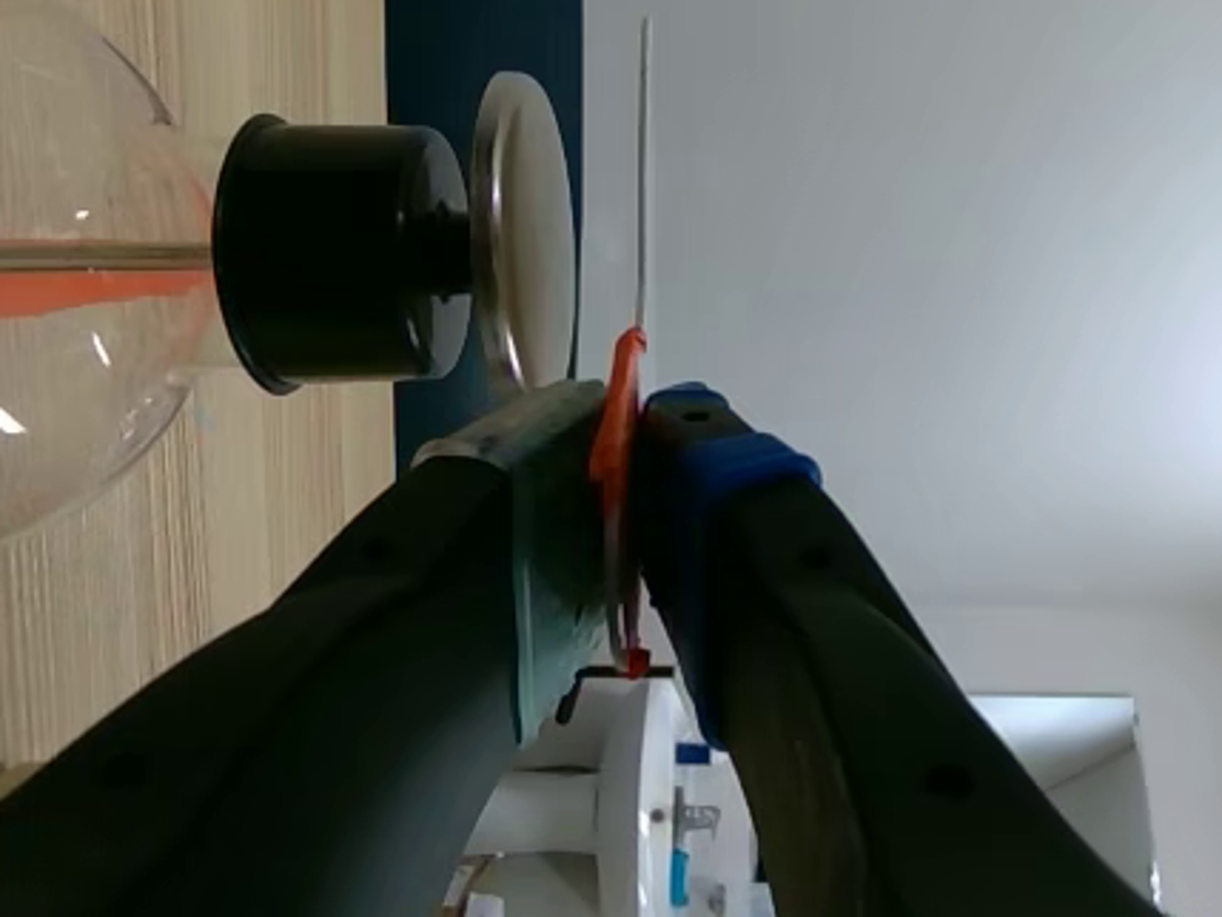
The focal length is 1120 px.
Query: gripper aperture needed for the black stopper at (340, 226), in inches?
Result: Side to side, the width of the black stopper at (340, 226) is about 1.3 in.
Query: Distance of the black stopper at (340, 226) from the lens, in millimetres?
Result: From the lens, the black stopper at (340, 226) is about 146 mm away.
